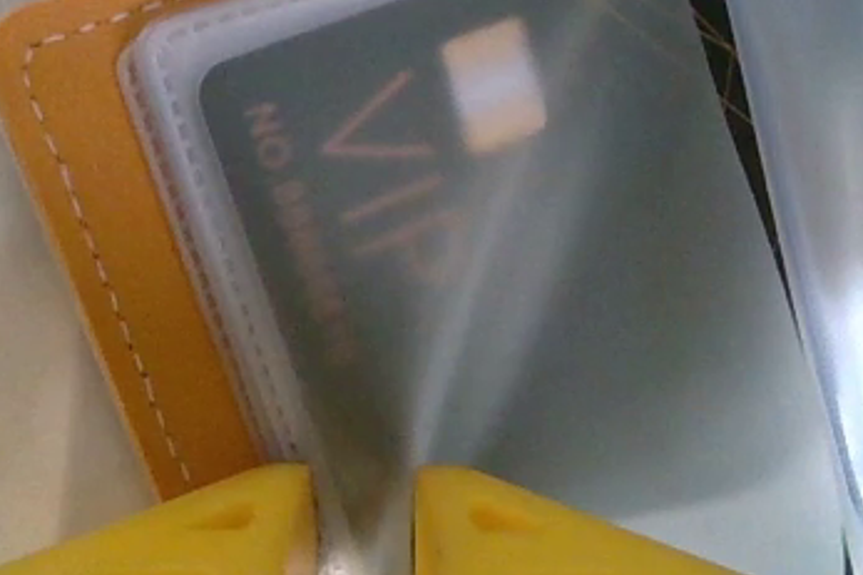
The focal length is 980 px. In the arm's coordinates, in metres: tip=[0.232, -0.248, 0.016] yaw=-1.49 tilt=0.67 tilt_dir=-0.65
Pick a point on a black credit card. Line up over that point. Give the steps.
Black credit card: at (493, 277)
Going straight down, the gripper lands at: (360, 517)
Offset right in the image ~ 0.014 m
Offset up in the image ~ 0.023 m
Image right, in the arm's axes = (cos(yaw), sin(yaw)) = (cos(-1.49), sin(-1.49)) = (0.081, -0.997)
Image up, in the arm's axes = (-sin(yaw), cos(yaw)) = (0.997, 0.081)
Move = offset right * image right + offset up * image up = 0.014 * (0.081, -0.997) + 0.023 * (0.997, 0.081) = (0.024, -0.012) m
New position = tip + move = (0.232, -0.248) + (0.024, -0.012) = (0.256, -0.260) m
Distance to move = sqrt(0.024**2 + (-0.012)**2) = 0.027 m
Lined up before moving (within 0.02 m)? 0.027 >= 0.02, so no
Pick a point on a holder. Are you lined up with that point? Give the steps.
Holder: at (83, 202)
Going straight down, the gripper lands at: (360, 517)
Offset right in the image ~ -0.026 m
Offset up in the image ~ 0.030 m
Image right, in the arm's axes = (cos(yaw), sin(yaw)) = (cos(-1.49), sin(-1.49)) = (0.081, -0.997)
Image up, in the arm's axes = (-sin(yaw), cos(yaw)) = (0.997, 0.081)
Move = offset right * image right + offset up * image up = -0.026 * (0.081, -0.997) + 0.030 * (0.997, 0.081) = (0.028, 0.028) m
New position = tip + move = (0.232, -0.248) + (0.028, 0.028) = (0.260, -0.220) m
Distance to move = sqrt(0.028**2 + 0.028**2) = 0.040 m
Lined up (within 0.02 m)? 0.040 >= 0.02, so no
